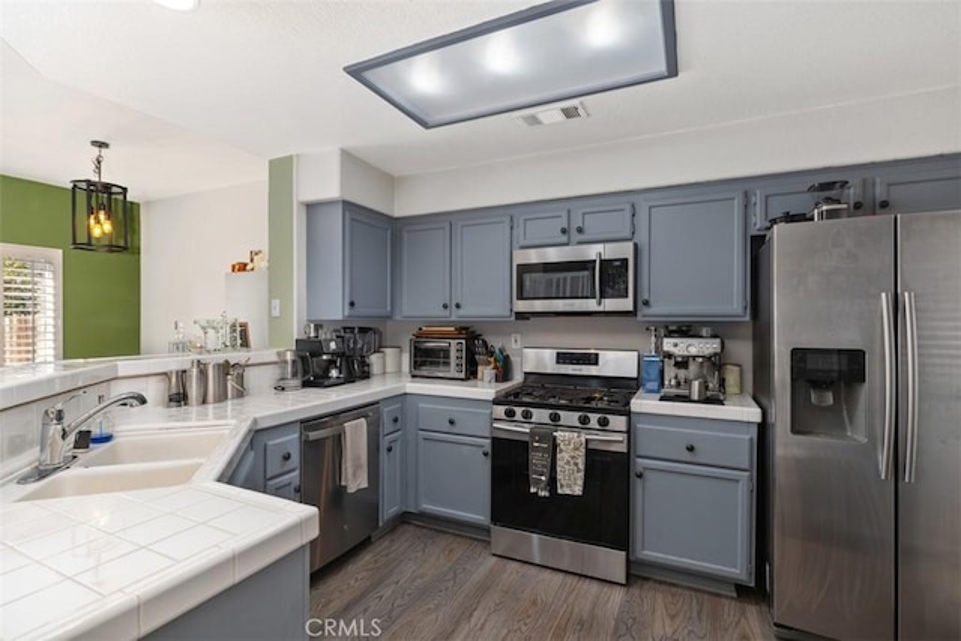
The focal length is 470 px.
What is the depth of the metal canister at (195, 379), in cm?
239.1
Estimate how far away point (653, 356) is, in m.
2.78
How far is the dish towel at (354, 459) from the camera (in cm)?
253.5
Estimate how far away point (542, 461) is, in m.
2.52
